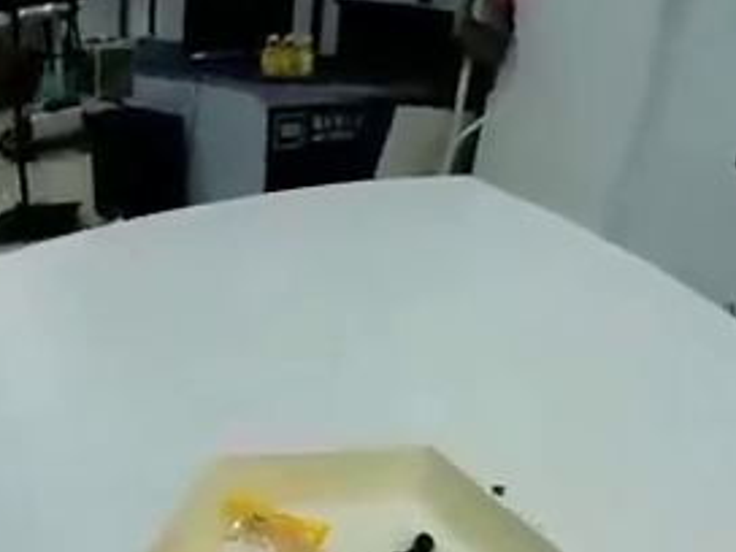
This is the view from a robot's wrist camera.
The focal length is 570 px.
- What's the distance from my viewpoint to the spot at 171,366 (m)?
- approx. 0.387 metres
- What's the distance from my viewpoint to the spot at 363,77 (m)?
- approx. 2.396 metres
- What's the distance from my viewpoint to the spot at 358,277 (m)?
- approx. 0.557 metres
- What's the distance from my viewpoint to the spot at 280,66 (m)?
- approx. 2.149 metres
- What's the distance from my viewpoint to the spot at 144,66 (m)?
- approx. 2.716 metres
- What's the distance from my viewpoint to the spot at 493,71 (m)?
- approx. 2.449 metres
